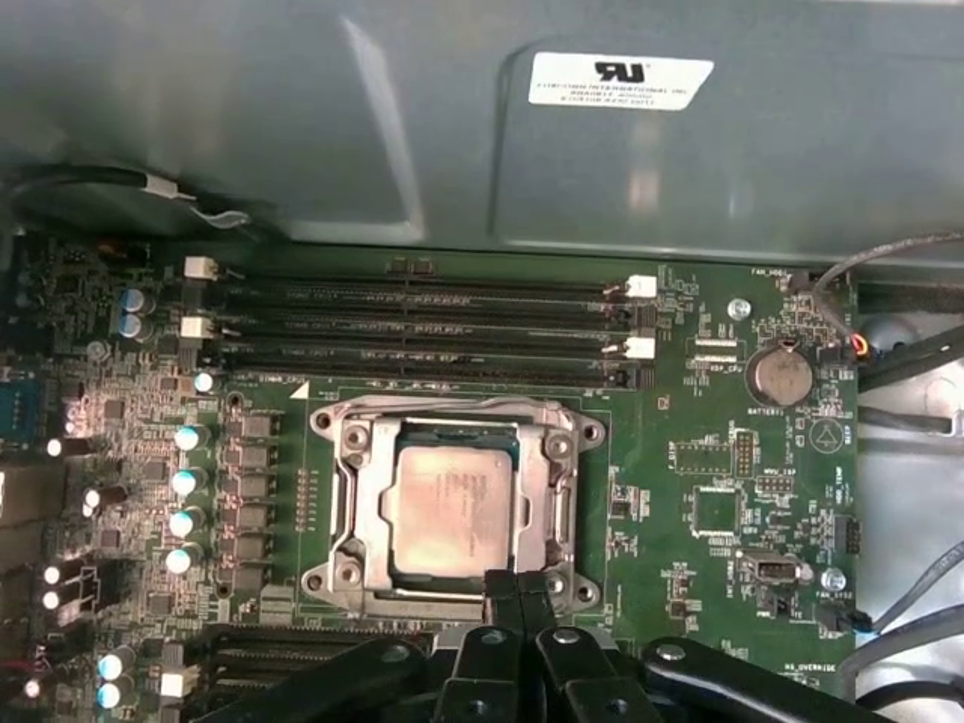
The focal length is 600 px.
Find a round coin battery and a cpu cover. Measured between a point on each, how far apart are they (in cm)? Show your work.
Round coin battery: at (782, 375), depth: about 20.7 cm
Cpu cover: at (561, 499), depth: about 20.2 cm
Difference across the image: about 8.8 cm
Depth difference = 20.7 - 20.2 = 0.5 cm
Total distance = sqrt(difference across the image^2 + depth difference^2) = sqrt(8.8^2 + 0.5^2) = 8.8 cm
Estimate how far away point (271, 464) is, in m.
0.207
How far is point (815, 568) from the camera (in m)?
0.209
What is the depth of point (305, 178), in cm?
16.7
